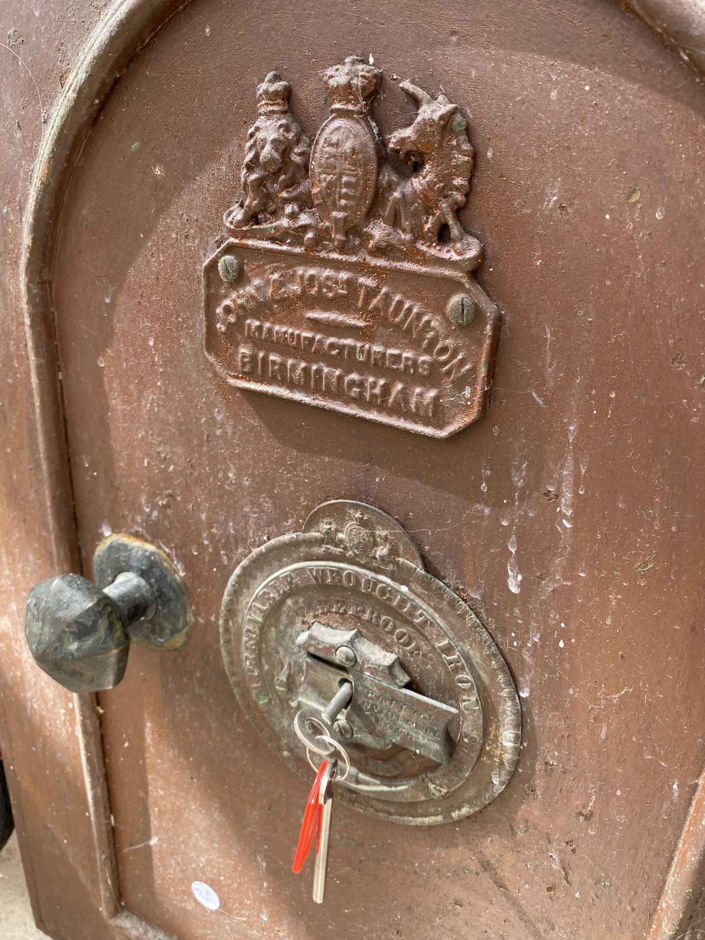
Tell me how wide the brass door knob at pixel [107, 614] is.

~47 mm.

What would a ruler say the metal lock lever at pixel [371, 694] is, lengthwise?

~82 mm.

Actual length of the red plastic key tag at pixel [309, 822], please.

~51 mm.

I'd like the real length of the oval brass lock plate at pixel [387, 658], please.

~146 mm.

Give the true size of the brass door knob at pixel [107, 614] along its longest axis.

~76 mm.

